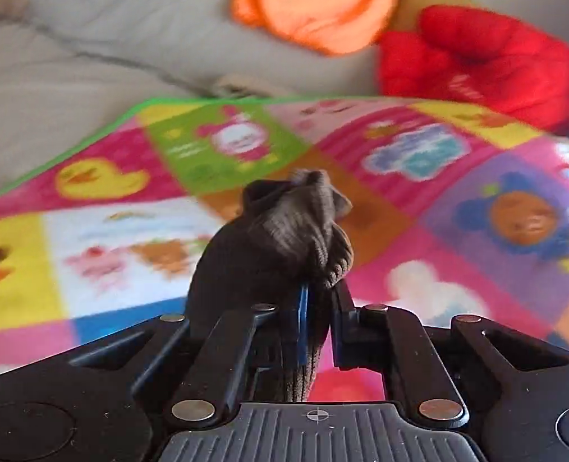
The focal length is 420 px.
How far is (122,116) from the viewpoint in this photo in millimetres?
639

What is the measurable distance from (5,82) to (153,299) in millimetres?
670

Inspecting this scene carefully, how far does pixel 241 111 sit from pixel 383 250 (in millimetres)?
350

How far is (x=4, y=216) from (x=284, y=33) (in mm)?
725

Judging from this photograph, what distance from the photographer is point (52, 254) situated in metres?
0.33

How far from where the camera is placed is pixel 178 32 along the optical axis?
980 millimetres

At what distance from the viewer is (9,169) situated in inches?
20.15

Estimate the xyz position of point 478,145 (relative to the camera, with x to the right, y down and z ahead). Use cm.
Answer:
(26.4, -11.3, 52.4)

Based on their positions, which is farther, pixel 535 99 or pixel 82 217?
pixel 535 99

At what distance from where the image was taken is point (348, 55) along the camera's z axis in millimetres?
892

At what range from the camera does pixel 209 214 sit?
1.564ft

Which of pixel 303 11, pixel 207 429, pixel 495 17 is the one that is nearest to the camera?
pixel 207 429

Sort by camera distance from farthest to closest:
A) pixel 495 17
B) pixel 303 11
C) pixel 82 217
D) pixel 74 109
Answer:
pixel 303 11 → pixel 495 17 → pixel 74 109 → pixel 82 217

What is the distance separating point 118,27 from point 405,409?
1236 millimetres

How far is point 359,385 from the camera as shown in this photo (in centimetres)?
30.2

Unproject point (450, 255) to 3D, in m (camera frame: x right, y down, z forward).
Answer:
(0.175, 0.029, 0.424)

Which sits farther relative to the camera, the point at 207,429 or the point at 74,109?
the point at 74,109

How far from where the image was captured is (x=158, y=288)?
1.064 feet

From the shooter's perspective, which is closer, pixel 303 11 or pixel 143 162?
pixel 143 162

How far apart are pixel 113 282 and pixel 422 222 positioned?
0.33m

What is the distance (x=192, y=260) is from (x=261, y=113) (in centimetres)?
36.7

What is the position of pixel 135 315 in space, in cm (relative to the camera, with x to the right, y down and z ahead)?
(-10.9, 6.3, 29.1)

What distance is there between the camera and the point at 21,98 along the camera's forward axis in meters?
0.64
